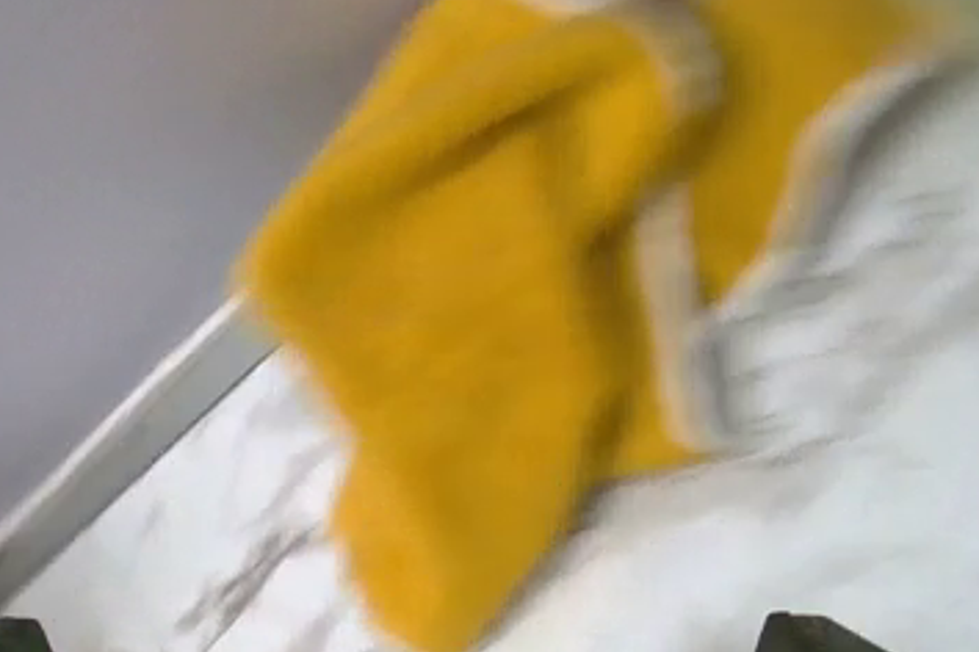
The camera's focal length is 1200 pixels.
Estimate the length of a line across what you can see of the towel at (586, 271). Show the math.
Actual size ~ 13.6 cm
Edges: (358, 104), (715, 365)
Size in the image = sqrt((715 - 358)**2 + (365 - 104)**2) = 442 px
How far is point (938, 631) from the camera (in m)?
0.297
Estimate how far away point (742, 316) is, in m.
0.335
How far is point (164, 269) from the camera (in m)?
0.468
